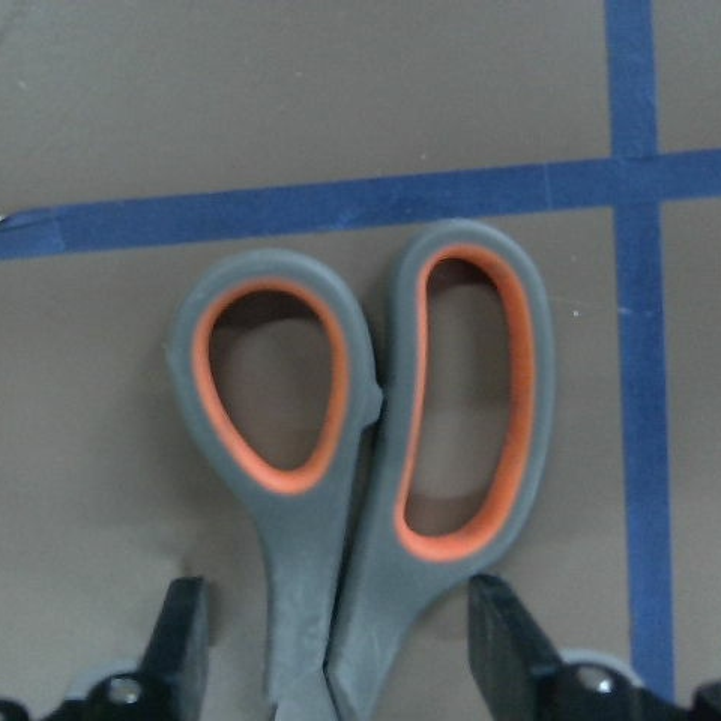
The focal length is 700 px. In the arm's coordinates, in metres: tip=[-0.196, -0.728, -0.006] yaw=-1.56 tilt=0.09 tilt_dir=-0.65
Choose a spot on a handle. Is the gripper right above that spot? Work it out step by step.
Handle: pixel (398, 559)
Where the gripper would land: (335, 613)
Error right in the image ≈ 0.011 m
Error up in the image ≈ 0.018 m
Image right, in the arm's axes = (cos(yaw), sin(yaw)) = (cos(-1.56), sin(-1.56)) = (0.011, -1.000)
Image up, in the arm's axes = (-sin(yaw), cos(yaw)) = (1.000, 0.011)
Move = error right * image right + error up * image up = 0.011 * (0.011, -1.000) + 0.018 * (1.000, 0.011) = (0.018, -0.011) m
Goal = tip + move = (-0.196, -0.728) + (0.018, -0.011) = (-0.178, -0.739) m
Distance to move = sqrt(0.018^2 + (-0.011)^2) = 0.021 m
Lined up (within 0.02 m)? 0.021 >= 0.02, so no
